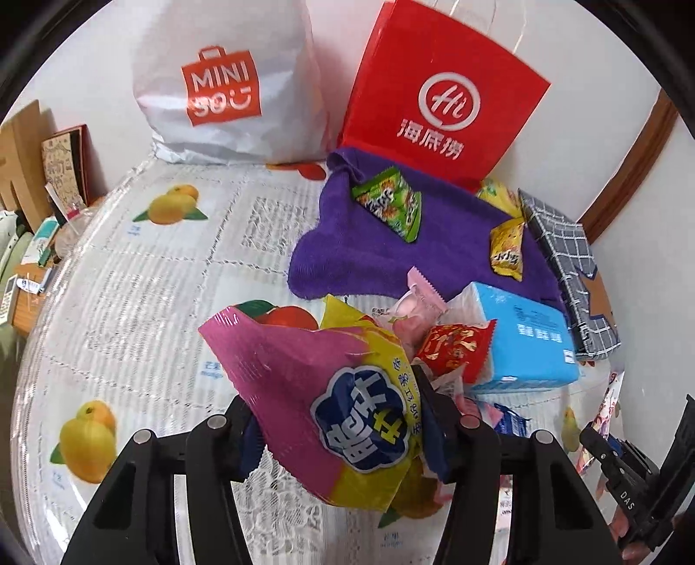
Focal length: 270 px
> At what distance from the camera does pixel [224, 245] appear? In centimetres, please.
22.3 centimetres
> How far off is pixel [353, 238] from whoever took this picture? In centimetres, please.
22.3 centimetres
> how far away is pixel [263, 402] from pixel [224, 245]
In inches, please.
7.3 inches
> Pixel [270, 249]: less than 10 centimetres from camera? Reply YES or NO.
NO
